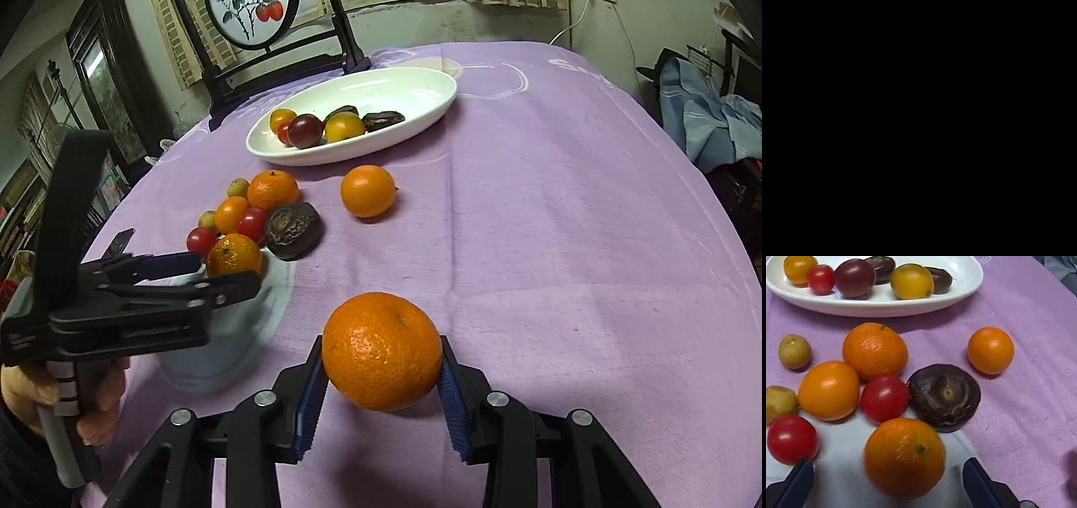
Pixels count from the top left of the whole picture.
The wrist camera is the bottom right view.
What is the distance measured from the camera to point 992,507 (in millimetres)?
77

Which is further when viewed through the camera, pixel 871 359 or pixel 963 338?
pixel 963 338

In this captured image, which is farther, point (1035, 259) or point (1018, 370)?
point (1035, 259)

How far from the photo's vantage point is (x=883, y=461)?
9.8 cm

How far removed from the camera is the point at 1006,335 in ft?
0.55

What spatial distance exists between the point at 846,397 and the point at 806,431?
3.0cm

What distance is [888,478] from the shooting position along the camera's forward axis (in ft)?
0.32

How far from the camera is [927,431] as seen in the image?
11.0 cm

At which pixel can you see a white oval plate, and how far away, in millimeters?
(876, 308), 160 millimeters

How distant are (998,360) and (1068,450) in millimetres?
96

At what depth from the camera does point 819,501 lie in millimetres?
102

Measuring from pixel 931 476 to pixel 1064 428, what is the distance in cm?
13.6

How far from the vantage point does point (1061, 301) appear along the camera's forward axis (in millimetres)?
312

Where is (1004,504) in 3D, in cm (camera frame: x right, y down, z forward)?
(3.5, 4.7, 7.4)

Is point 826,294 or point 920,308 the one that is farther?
point 826,294

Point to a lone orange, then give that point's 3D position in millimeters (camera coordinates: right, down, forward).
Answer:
(989,350), at (51, -24, 161)

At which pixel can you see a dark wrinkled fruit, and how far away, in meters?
(944,398), 0.135 meters

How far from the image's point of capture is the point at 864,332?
13.8cm

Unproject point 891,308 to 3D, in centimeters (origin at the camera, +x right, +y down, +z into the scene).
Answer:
(-2.1, -5.6, 16.3)

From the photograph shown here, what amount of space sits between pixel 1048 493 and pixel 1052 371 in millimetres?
121
